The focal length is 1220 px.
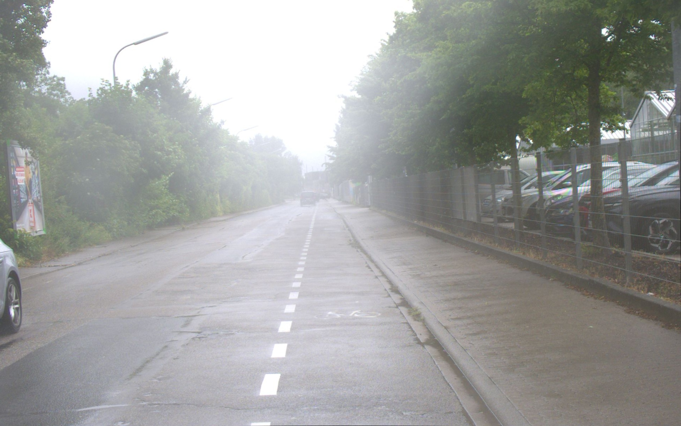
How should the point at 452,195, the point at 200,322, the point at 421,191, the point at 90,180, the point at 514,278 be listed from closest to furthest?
the point at 200,322, the point at 514,278, the point at 452,195, the point at 421,191, the point at 90,180

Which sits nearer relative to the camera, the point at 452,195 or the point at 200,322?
the point at 200,322

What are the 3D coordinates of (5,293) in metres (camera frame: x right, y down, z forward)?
(-3.54, 0.89, 12.93)

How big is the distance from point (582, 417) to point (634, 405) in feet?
1.36

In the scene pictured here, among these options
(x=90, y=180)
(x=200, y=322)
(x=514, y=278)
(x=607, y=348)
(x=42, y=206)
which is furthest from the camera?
(x=90, y=180)

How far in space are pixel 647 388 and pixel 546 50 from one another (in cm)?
853

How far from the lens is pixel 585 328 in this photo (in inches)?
445

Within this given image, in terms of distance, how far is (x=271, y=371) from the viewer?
982 cm

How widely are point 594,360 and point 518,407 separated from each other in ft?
5.54

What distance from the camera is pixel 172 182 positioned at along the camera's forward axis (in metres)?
61.4

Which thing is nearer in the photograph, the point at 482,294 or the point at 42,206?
the point at 482,294

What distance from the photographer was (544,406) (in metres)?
7.90

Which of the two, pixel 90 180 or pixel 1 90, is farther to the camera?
pixel 90 180

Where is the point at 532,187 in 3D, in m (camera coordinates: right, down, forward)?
(3.19, -0.35, 19.92)

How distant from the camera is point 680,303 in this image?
37.2 ft

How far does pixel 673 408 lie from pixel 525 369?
1.91 metres

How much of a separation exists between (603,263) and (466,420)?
8503mm

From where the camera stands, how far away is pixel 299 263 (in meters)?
24.2

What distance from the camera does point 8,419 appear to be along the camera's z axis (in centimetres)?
823

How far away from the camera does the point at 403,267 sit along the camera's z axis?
21.7 meters

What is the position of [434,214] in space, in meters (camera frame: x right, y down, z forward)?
(3.14, 0.17, 39.68)

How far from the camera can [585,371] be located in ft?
29.6

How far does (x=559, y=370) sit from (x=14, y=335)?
675 centimetres
